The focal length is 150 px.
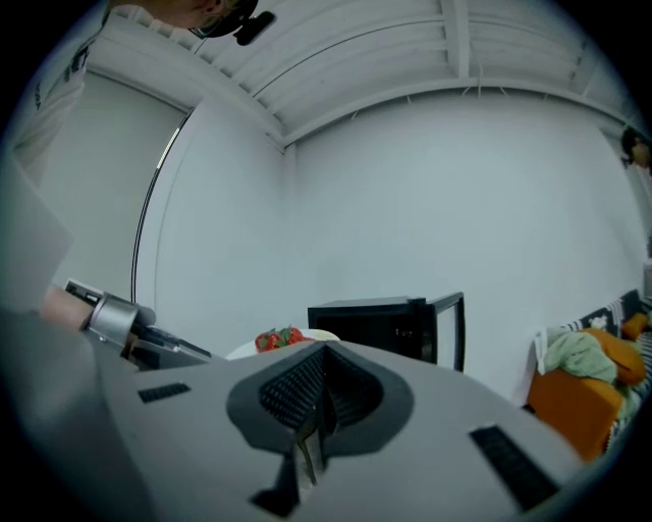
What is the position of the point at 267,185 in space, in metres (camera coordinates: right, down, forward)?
(-0.543, -0.699, 1.254)

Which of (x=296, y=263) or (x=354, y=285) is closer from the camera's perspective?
(x=354, y=285)

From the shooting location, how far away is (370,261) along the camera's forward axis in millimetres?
1023

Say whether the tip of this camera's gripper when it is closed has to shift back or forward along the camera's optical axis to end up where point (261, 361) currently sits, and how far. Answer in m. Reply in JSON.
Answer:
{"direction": "back", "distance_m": 0.031}

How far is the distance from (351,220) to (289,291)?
0.749 meters

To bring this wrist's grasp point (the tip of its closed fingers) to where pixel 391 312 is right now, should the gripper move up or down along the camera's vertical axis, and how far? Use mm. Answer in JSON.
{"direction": "down", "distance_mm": 96}

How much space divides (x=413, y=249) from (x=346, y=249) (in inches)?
17.78

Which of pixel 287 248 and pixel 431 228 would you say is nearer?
pixel 431 228

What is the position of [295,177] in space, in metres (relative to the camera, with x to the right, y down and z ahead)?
(-0.310, -0.830, 1.384)

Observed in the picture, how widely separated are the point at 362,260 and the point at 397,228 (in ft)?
1.063

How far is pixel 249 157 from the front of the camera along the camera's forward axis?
1075 millimetres

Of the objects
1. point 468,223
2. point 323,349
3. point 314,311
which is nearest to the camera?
point 323,349

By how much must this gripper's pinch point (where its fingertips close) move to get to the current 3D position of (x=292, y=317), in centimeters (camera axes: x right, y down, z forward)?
(-27.6, 39.8, 109.3)

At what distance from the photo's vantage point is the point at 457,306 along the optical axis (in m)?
0.522

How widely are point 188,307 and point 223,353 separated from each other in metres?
0.338

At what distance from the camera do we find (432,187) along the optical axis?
87.7cm

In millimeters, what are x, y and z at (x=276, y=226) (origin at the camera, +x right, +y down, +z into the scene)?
(-449, -313, 1299)

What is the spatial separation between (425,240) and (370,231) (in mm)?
370

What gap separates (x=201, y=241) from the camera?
2.389 feet

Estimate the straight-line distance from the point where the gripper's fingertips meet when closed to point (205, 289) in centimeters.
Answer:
91.5

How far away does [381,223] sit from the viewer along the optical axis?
1.017 meters

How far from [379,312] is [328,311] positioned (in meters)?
0.164

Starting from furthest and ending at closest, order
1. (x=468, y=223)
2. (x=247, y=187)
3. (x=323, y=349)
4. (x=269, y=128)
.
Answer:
1. (x=269, y=128)
2. (x=247, y=187)
3. (x=468, y=223)
4. (x=323, y=349)

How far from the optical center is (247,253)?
1008mm

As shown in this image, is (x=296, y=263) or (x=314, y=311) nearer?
(x=314, y=311)

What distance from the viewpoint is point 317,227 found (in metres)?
1.222

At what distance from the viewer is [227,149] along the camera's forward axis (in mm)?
886
